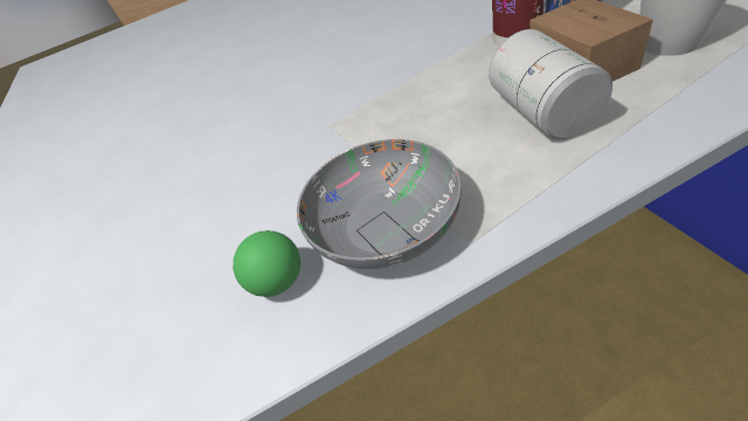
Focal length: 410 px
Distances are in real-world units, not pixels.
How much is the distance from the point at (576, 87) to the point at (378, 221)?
21.7 cm

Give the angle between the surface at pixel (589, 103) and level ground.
90 deg

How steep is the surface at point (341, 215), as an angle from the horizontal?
26 deg

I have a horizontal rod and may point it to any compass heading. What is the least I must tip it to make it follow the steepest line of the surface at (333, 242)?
33 deg

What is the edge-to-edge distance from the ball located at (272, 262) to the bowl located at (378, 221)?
1.1 cm

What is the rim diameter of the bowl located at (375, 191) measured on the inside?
14.3 cm

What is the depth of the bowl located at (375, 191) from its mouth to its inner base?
3.9 cm

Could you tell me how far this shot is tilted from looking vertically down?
45 deg

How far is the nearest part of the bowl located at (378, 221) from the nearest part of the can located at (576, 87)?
9.9 cm

